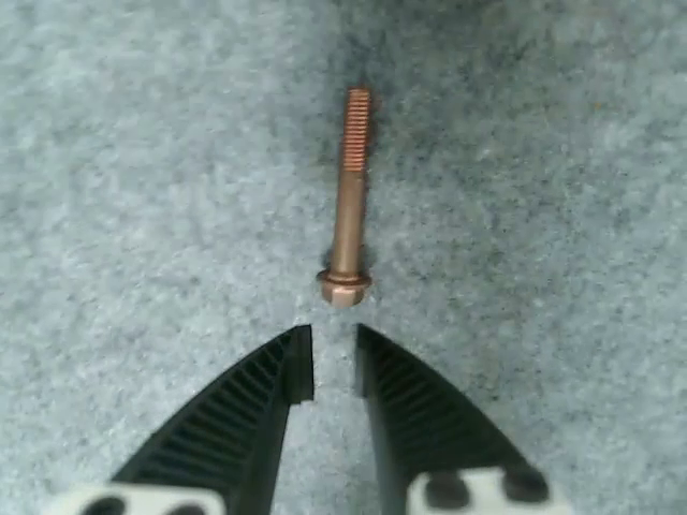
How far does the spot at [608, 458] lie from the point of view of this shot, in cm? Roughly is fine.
Looks like 22 centimeters.
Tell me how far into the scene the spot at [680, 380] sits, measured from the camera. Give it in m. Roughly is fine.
It's roughly 0.21 meters from the lens.
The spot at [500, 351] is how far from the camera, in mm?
The depth is 201 millimeters.
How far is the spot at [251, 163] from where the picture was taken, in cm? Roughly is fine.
Estimated at 17 centimeters.
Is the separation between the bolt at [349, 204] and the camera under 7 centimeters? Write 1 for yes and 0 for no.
0
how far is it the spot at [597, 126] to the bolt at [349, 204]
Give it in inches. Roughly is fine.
Straight line: 4 inches.
